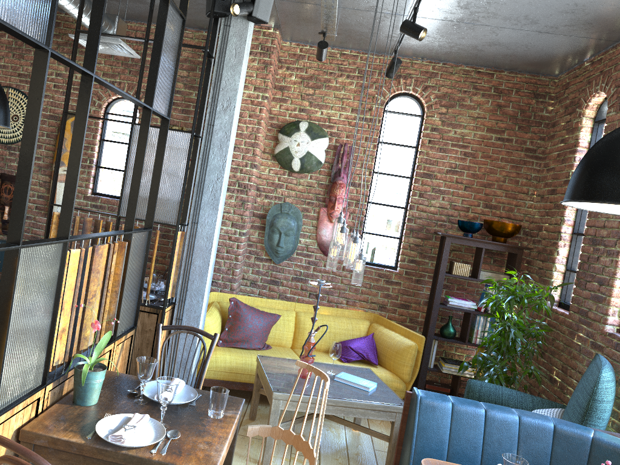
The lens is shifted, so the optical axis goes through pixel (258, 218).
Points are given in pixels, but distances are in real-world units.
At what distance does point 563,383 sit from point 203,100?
3436 mm

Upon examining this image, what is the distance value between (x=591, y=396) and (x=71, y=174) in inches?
116

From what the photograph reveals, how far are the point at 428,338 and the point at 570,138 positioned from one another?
2.14 metres

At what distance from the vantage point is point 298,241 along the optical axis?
5.36m

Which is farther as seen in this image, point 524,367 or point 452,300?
point 452,300

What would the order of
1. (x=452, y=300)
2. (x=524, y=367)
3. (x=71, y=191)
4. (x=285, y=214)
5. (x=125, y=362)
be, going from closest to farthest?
(x=71, y=191), (x=125, y=362), (x=524, y=367), (x=452, y=300), (x=285, y=214)

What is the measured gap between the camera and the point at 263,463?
346cm

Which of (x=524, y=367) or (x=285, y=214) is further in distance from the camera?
(x=285, y=214)

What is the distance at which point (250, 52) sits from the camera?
5.07 meters

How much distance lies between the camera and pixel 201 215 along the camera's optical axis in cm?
398

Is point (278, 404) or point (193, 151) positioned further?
point (193, 151)

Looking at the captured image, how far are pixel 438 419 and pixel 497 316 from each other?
5.73ft

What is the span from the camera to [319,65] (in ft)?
17.6

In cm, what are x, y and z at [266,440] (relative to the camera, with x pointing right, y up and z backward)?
(5, -144, -345)

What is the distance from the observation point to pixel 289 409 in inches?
136

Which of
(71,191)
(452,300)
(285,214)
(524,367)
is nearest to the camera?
(71,191)

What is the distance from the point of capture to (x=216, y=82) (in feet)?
13.0

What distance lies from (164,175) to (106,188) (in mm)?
2231

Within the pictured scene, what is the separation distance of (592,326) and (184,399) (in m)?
2.96

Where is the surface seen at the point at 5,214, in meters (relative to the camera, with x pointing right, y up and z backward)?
(-2.70, 0.05, -5.67)

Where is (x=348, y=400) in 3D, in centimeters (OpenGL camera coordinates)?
(59, -119, -351)

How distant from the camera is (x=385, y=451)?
3979 mm

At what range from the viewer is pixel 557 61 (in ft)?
15.4
